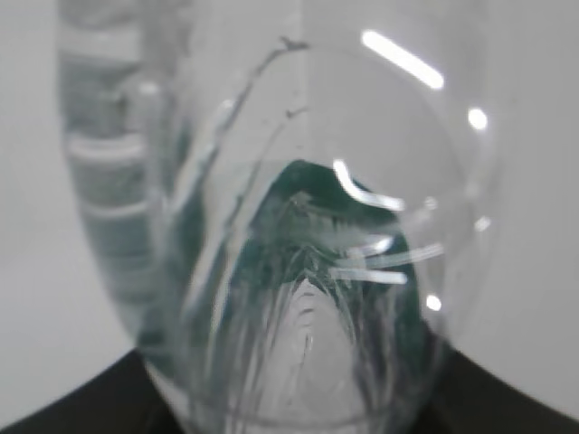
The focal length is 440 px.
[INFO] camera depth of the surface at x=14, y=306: 27.1 centimetres
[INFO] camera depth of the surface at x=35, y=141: 27.1 centimetres
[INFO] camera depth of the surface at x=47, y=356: 30.5 centimetres
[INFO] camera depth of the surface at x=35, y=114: 26.8 centimetres
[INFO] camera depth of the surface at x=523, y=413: 6.2 centimetres
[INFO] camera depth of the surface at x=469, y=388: 7.0 centimetres
